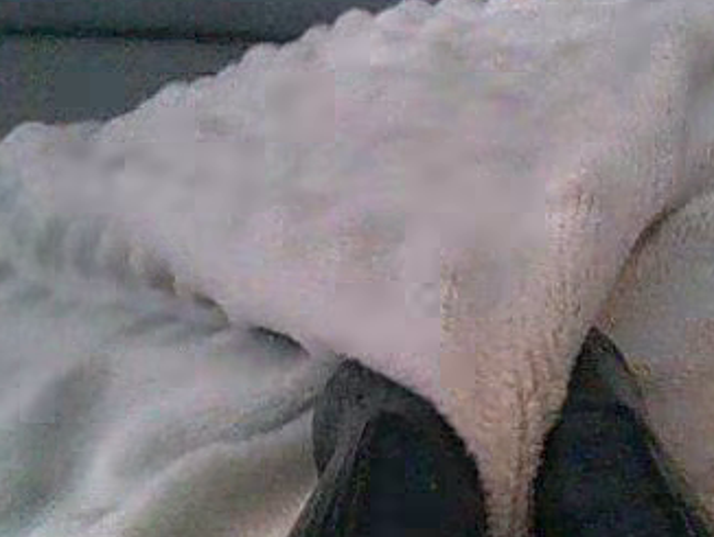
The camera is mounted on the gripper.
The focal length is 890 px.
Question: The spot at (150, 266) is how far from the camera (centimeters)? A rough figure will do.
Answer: Roughly 14 cm.

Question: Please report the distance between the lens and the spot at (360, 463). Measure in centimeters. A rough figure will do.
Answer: 7 cm or so.

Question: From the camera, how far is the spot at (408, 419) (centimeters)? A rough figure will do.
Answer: The depth is 7 cm.

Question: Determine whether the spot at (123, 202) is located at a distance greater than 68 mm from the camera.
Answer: Yes

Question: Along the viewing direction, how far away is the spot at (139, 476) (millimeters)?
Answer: I'd estimate 110 mm.

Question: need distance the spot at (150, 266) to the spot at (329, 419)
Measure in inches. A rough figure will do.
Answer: I'd say 3 in.

